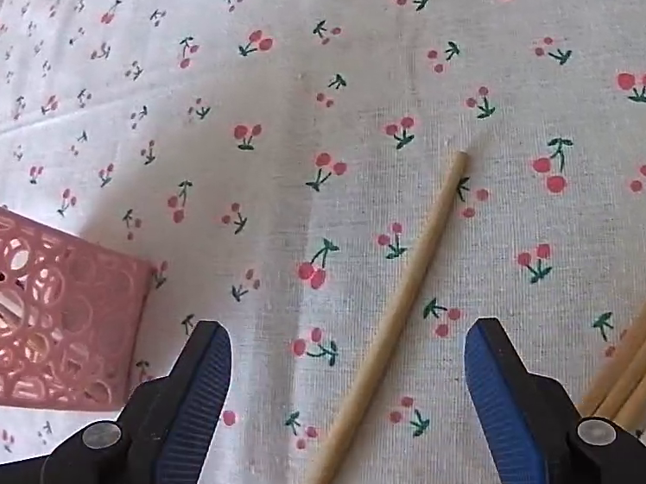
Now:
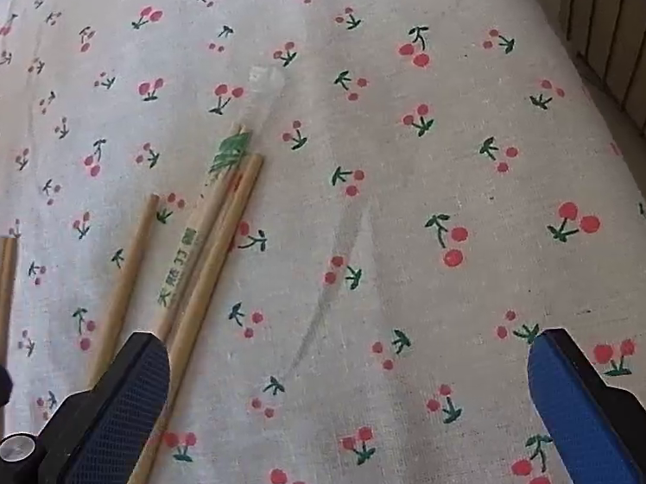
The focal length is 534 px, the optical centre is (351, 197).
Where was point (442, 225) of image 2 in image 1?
out of view
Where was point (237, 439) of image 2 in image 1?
out of view
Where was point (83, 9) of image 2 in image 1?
out of view
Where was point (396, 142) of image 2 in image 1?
out of view
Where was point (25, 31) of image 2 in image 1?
out of view
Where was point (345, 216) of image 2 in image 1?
out of view
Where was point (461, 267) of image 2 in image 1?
out of view
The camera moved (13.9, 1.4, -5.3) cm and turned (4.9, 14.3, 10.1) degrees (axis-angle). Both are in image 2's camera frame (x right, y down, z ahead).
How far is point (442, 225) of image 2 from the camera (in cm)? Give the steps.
Match in image 1: out of view, so can't triangulate
Depth: about 17.3 cm
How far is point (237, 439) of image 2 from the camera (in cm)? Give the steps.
Match in image 1: out of view, so can't triangulate
Depth: about 16.7 cm
